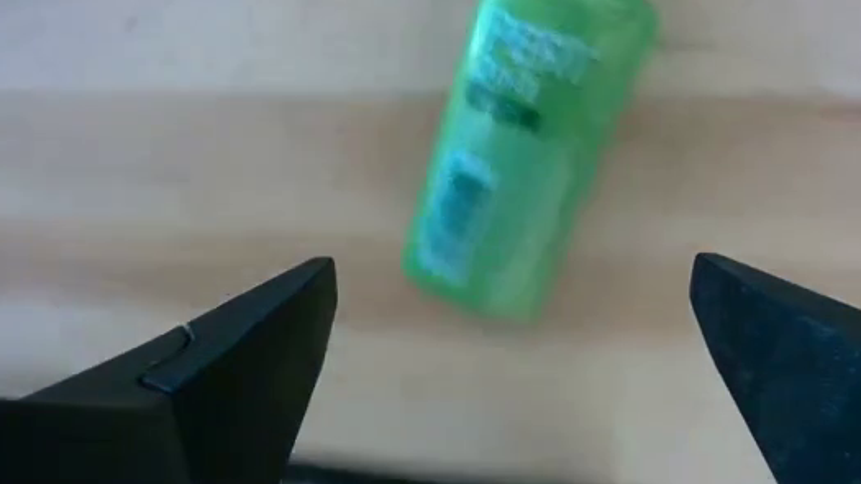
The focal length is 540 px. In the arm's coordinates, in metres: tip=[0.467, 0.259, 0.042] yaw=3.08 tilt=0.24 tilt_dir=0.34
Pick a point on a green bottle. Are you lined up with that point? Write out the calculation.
Green bottle: pixel (564, 30)
Going straight down, the gripper lands at: (539, 243)
Gap right in the image ~ 0.002 m
Gap up in the image ~ 0.047 m
Image right, in the arm's axes = (cos(yaw), sin(yaw)) = (cos(3.08), sin(3.08)) = (-0.998, 0.062)
Image up, in the arm's axes = (-sin(yaw), cos(yaw)) = (-0.062, -0.998)
Move = gap right * image right + gap up * image up = 0.002 * (-0.998, 0.062) + 0.047 * (-0.062, -0.998) = (-0.005, -0.047) m
New position = tip + move = (0.467, 0.259) + (-0.005, -0.047) = (0.462, 0.212) m
Distance to move = sqrt((-0.005)**2 + (-0.047)**2) = 0.047 m
Lined up (within 0.02 m)? 0.047 >= 0.02, so no
